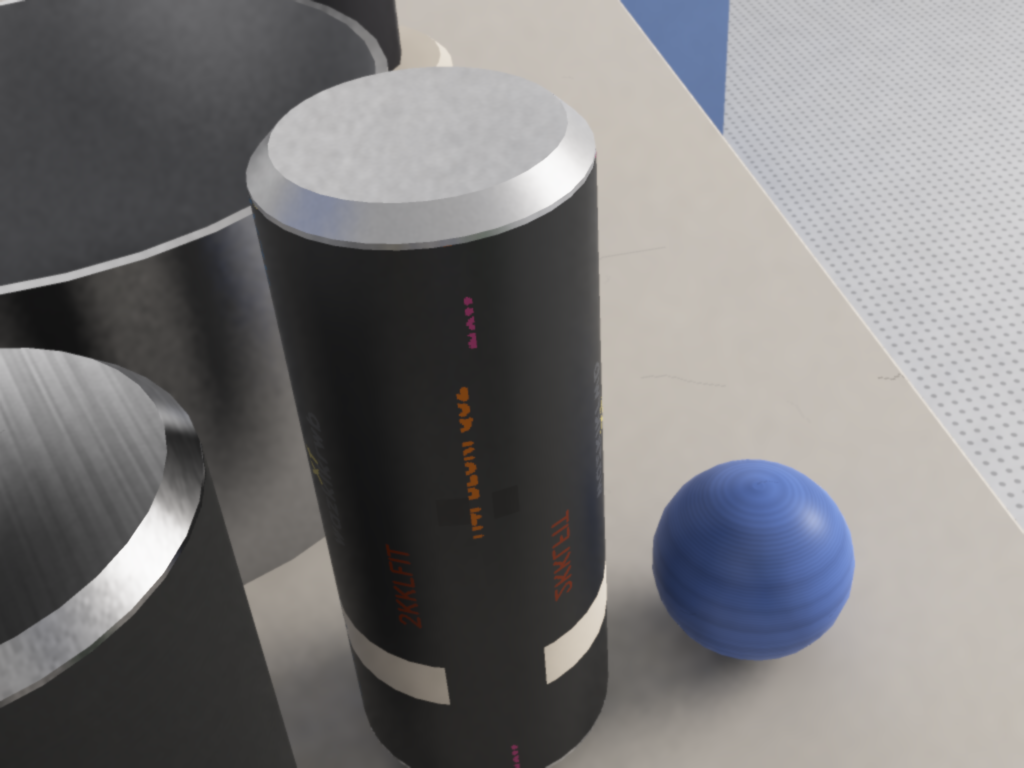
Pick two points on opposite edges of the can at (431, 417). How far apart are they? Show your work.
Actual span ≈ 5.1 cm
Edge pixels: (299, 421), (601, 414)
Span in pixels = √((601 − 299)² + (421 − 414)²) = 302 px
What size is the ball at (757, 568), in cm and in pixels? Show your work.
Actual span ≈ 4.1 cm
Edge pixels: (708, 470), (798, 651)
Span in pixels = √((798 − 708)² + (651 − 470)²) = 202 px
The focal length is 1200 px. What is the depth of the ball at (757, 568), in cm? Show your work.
Depth = focal length × actual span ÷ span in pixels = 1200 × 4.1 ÷ 202 = 24.4 cm
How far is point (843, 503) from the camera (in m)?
0.300
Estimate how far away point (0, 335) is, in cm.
22.9
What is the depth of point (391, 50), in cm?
43.9
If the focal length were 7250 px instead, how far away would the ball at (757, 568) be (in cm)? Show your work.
Depth = focal length × actual span ÷ span in pixels = 7250 × 4.1 ÷ 202 = 147.2 cm
